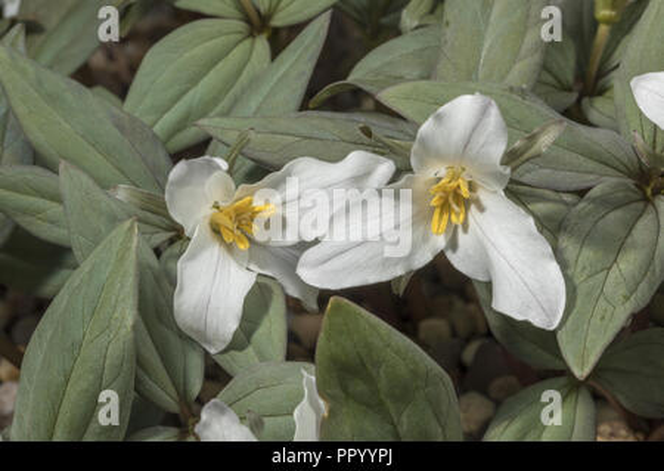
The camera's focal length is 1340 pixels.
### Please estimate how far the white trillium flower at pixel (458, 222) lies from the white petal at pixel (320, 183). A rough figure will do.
1 inch or so.

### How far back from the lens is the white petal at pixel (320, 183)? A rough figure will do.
About 10 inches from the camera.

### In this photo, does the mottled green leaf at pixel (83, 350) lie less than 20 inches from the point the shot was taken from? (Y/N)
Y.

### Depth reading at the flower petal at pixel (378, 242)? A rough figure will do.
10 inches, roughly.

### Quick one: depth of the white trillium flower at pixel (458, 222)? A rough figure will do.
It's 10 inches away.

